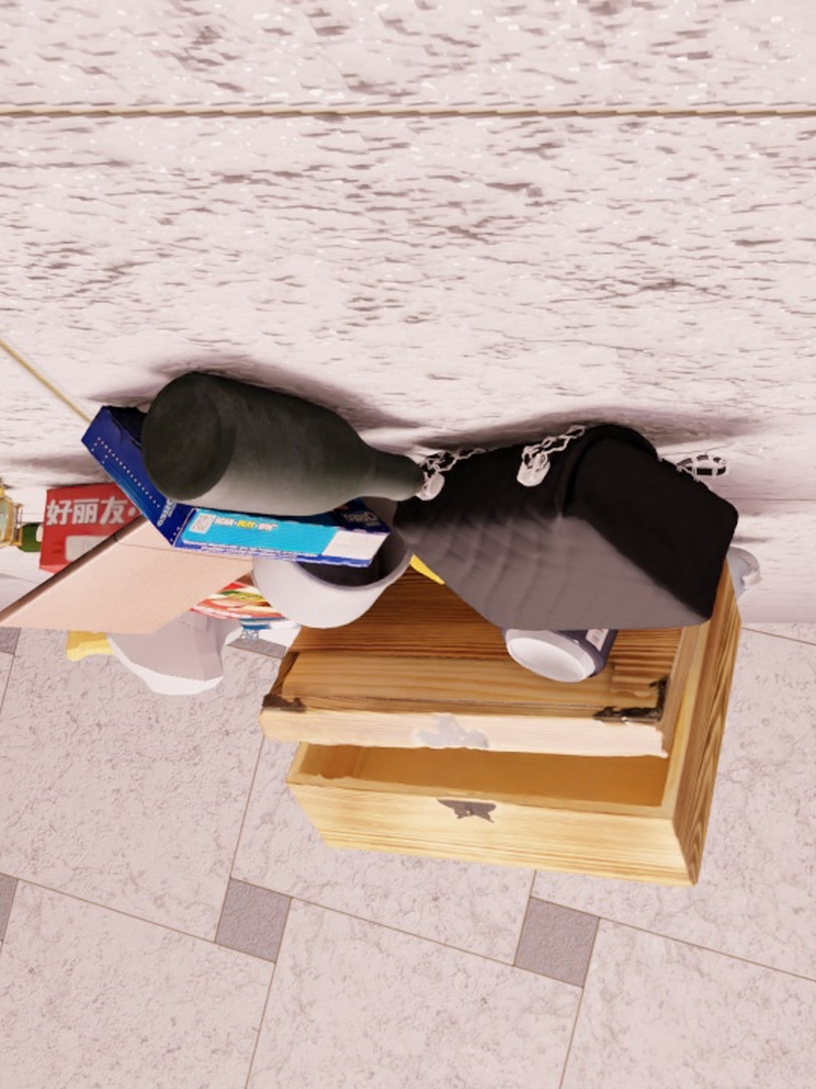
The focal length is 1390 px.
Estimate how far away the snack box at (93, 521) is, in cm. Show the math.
Opposite edges: (40, 548), (283, 619)
Real span ≈ 18.6 cm
Span in the image = sqrt((283 - 40)^2 + (619 - 548)^2) = 253 px
Depth = focal length * real span / span in the image = 1390 * 18.6 / 253 = 102.2 cm
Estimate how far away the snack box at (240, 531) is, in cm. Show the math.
Opposite edges: (81, 439), (373, 560)
Real span ≈ 15.5 cm
Span in the image = sqrt((373 - 81)^2 + (560 - 439)^2) = 316 px
Depth = focal length * real span / span in the image = 1390 * 15.5 / 316 = 68.2 cm
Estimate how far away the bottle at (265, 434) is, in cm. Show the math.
Opposite edges: (143, 418), (422, 488)
Real span ≈ 13.3 cm
Span in the image = sqrt((422 - 143)^2 + (488 - 418)^2) = 288 px
Depth = focal length * real span / span in the image = 1390 * 13.3 / 288 = 64.2 cm
